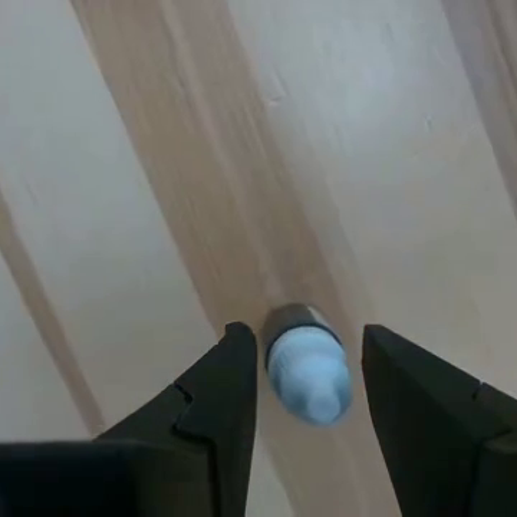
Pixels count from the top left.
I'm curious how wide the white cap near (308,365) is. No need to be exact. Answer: ~2 cm
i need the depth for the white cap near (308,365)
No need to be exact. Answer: ~10 cm
